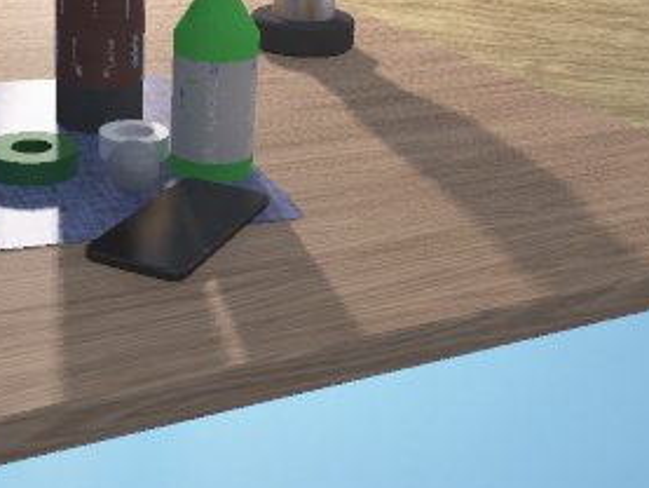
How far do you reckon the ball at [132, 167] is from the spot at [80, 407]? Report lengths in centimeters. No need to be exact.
26 cm

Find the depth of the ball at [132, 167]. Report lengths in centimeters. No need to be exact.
80 cm

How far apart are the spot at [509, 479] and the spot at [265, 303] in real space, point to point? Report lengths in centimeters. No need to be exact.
155 cm

